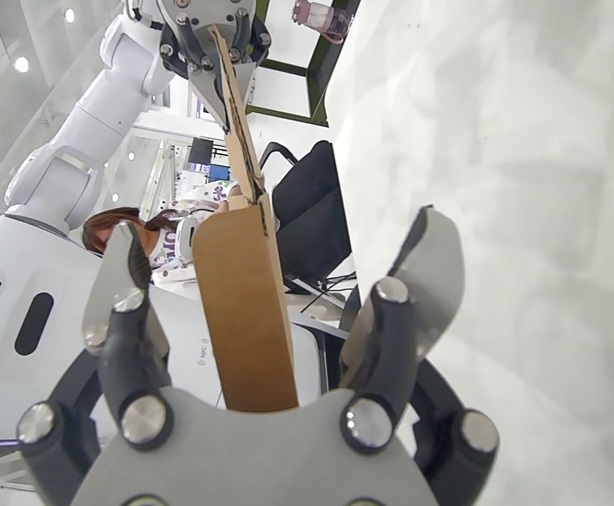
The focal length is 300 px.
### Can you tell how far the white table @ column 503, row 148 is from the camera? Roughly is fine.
9 inches.

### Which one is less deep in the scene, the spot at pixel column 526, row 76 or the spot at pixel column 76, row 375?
The spot at pixel column 76, row 375.

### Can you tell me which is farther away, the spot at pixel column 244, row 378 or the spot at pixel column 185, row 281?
The spot at pixel column 185, row 281.

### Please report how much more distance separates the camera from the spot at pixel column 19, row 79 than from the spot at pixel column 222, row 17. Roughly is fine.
124 inches.

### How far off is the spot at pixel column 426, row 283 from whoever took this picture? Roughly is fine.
3 inches.

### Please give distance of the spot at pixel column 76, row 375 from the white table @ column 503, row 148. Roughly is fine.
11 inches.

